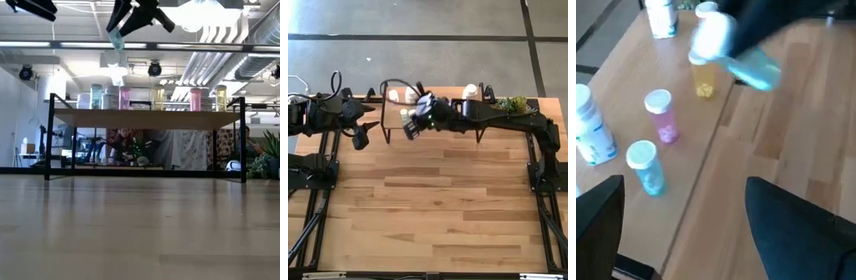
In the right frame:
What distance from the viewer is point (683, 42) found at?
0.444 metres

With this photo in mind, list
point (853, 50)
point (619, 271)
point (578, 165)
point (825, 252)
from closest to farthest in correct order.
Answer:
point (825, 252) < point (619, 271) < point (578, 165) < point (853, 50)

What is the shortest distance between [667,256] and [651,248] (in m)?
0.016

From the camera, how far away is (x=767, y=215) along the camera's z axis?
0.093m

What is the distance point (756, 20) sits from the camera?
0.663 feet

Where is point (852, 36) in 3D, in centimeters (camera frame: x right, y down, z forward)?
(26.5, -20.4, 64.9)

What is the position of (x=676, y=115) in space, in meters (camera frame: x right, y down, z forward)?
(-0.048, -0.029, 0.360)

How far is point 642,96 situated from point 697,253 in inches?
8.79

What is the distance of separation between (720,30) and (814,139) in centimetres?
34.6

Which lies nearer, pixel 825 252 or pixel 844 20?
pixel 825 252

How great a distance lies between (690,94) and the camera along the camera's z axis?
38.0 centimetres

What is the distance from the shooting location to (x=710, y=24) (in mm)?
208

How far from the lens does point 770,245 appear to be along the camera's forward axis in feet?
0.303

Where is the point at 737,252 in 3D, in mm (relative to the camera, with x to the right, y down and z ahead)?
(27, 148, 411)

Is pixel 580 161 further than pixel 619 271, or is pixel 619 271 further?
pixel 580 161

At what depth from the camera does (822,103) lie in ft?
1.811

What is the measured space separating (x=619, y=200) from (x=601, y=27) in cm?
259.9

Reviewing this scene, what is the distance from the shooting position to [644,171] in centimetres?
26.2

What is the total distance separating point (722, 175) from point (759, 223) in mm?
382

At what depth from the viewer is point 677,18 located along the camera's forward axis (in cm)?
45.2

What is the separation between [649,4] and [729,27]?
0.264 meters

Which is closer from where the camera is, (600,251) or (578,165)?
(600,251)

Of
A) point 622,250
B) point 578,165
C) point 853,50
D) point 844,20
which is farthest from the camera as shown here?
point 844,20
